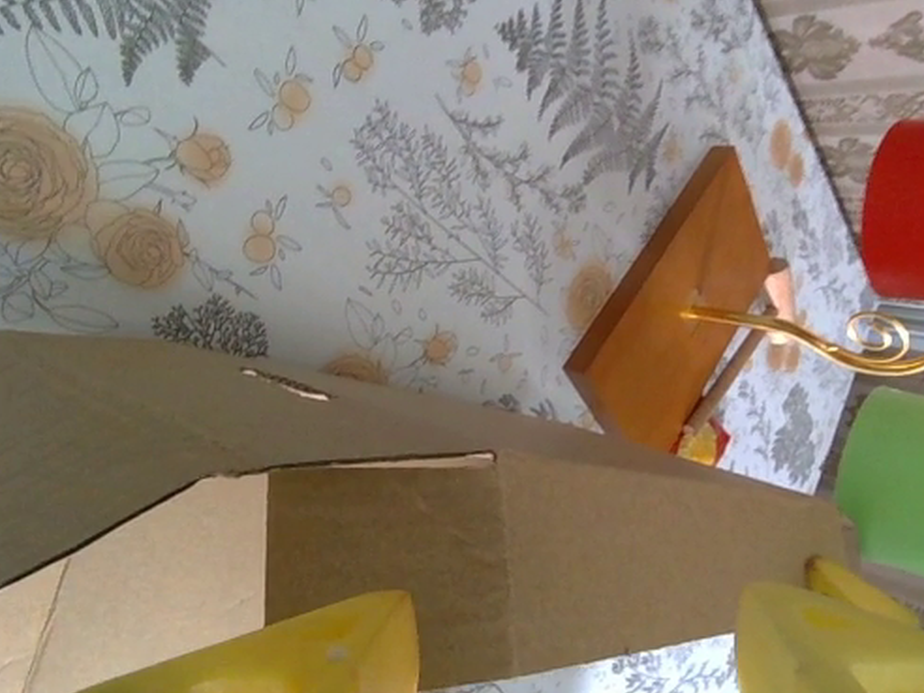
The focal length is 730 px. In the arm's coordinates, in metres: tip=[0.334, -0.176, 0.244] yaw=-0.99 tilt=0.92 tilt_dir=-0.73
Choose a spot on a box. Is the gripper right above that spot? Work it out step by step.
Box: pixel (521, 551)
Where the gripper would land: (383, 533)
Offset right in the image ~ 0.024 m
Offset up in the image ~ -0.011 m
Image right, in the arm's axes = (cos(yaw), sin(yaw)) = (cos(-0.99), sin(-0.99)) = (0.549, -0.836)
Image up, in the arm's axes = (-sin(yaw), cos(yaw)) = (0.836, 0.549)
Move = offset right * image right + offset up * image up = 0.024 * (0.549, -0.836) + (-0.011) * (0.836, 0.549) = (0.004, -0.026) m
Goal = tip + move = (0.334, -0.176) + (0.004, -0.026) = (0.338, -0.202) m
Length of the move = sqrt(0.004**2 + (-0.026)**2) = 0.026 m
Lined up (within 0.02 m)? 0.026 >= 0.02, so no
